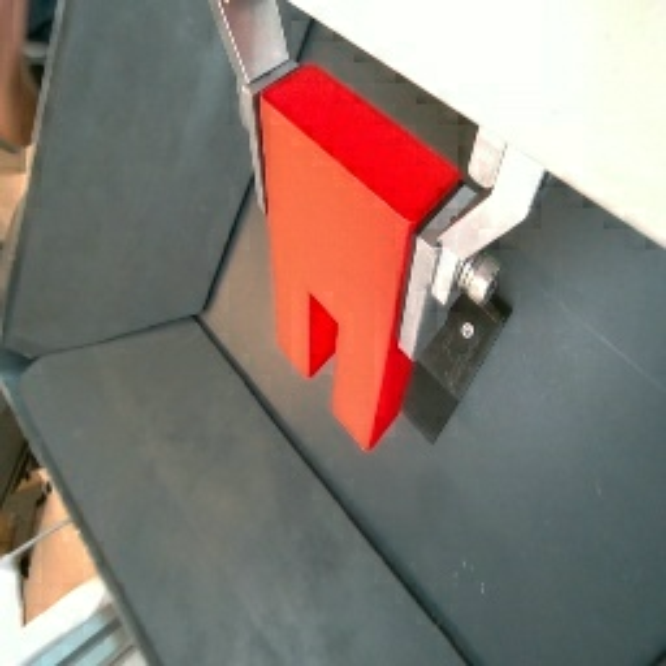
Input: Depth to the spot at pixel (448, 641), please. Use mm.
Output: Around 386 millimetres
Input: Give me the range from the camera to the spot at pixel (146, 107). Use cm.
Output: Around 41.8 centimetres
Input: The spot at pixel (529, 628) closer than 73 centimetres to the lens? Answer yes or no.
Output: Yes
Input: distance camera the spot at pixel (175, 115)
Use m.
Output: Around 0.424 metres
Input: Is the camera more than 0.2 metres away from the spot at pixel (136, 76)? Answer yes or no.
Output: Yes
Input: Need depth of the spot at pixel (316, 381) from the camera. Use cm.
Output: Around 44.6 centimetres
